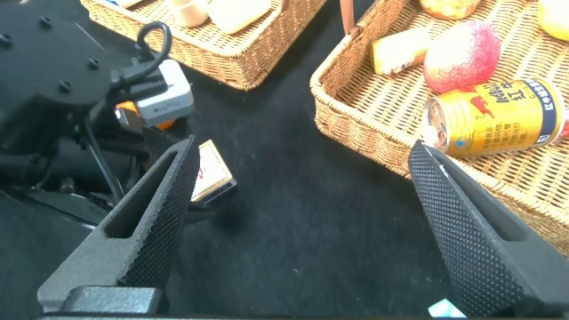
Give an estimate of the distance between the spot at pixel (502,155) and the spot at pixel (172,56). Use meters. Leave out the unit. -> 0.448
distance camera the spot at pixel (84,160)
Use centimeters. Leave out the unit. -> 20.7
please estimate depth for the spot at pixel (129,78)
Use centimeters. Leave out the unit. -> 19.7
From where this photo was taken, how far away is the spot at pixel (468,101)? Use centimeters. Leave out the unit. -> 24.9
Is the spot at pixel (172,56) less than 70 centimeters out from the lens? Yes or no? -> Yes.
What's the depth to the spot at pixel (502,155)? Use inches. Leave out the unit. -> 11.4
